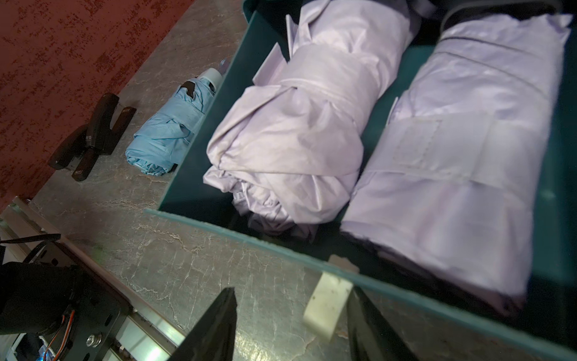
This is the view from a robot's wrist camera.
Point column 330, row 40 and point column 45, row 64 differ in depth, and the closer of them is point column 330, row 40.
The distance from the camera to point column 139, row 280 is 250 mm.
The distance between the lens and point column 220, row 162 is 117 mm.
Looking through the camera, point column 360, row 39 is about 119 mm away.
Point column 360, row 39 lies at a distance from point column 139, row 280 of about 313 mm.
